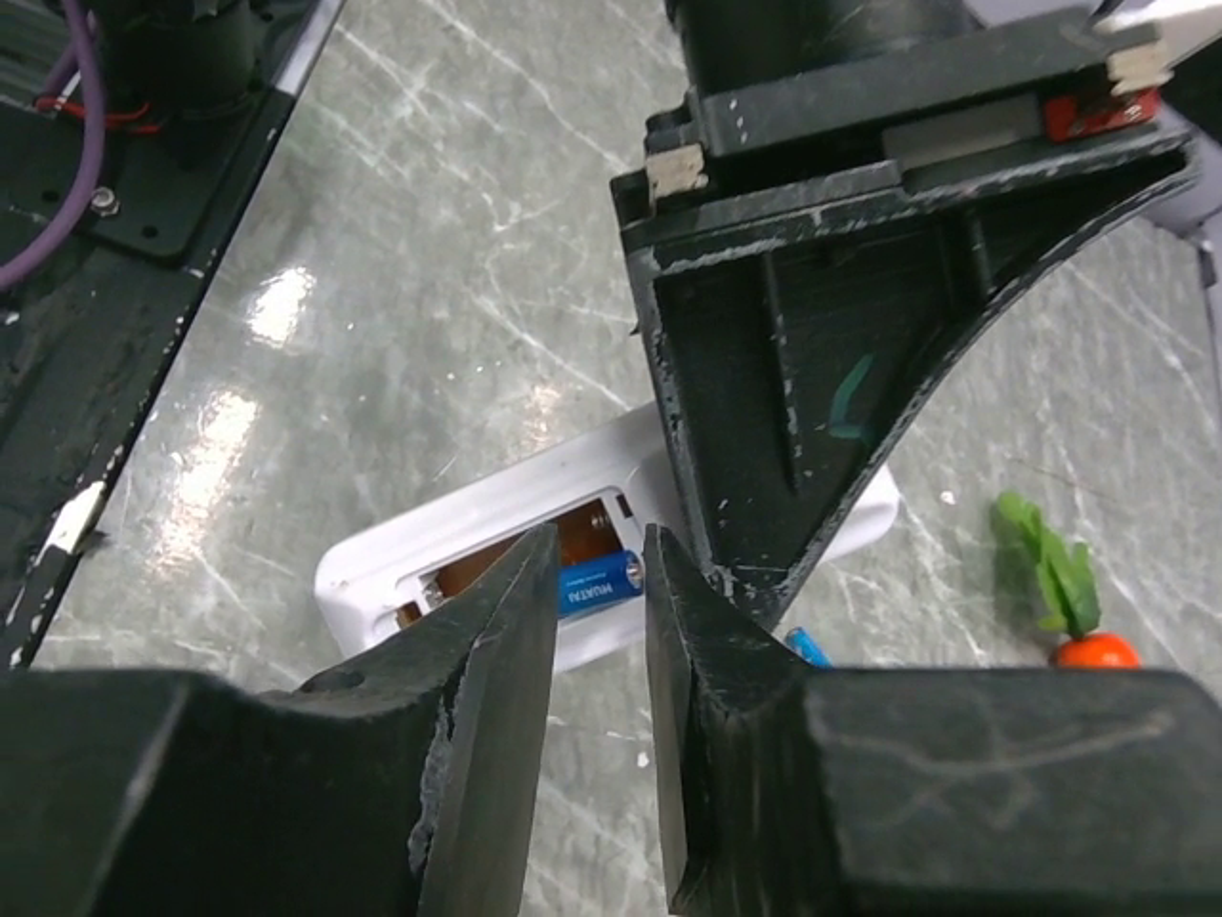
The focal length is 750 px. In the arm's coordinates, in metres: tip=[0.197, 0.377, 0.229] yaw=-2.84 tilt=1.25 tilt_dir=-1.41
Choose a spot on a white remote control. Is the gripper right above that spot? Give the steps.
White remote control: pixel (440, 554)
Going straight down, the gripper lands at: (571, 564)
Error right in the image ~ -0.027 m
Error up in the image ~ 0.002 m
Image right, in the arm's axes = (cos(yaw), sin(yaw)) = (cos(-2.84), sin(-2.84)) = (-0.955, -0.297)
Image up, in the arm's axes = (-sin(yaw), cos(yaw)) = (0.297, -0.955)
Move = error right * image right + error up * image up = -0.027 * (-0.955, -0.297) + 0.002 * (0.297, -0.955) = (0.026, 0.006) m
Target = tip + move = (0.197, 0.377) + (0.026, 0.006) = (0.223, 0.383) m
Length of the move = sqrt(0.026**2 + 0.006**2) = 0.027 m
Lined up (within 0.02 m)? 0.027 >= 0.02, so no
